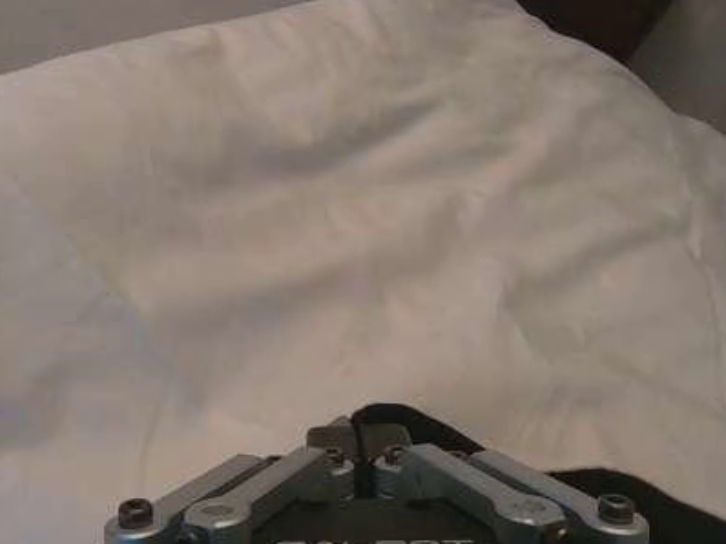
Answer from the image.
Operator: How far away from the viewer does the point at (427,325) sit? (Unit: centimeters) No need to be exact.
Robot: Roughly 39 centimeters from the viewpoint.
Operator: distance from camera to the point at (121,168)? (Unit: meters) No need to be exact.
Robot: The point at (121,168) sits about 0.31 meters away.
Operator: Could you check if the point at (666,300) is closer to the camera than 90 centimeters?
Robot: yes
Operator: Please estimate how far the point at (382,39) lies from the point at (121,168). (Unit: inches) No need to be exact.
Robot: My estimate is 18 inches.
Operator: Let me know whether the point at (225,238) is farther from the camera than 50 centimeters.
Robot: no
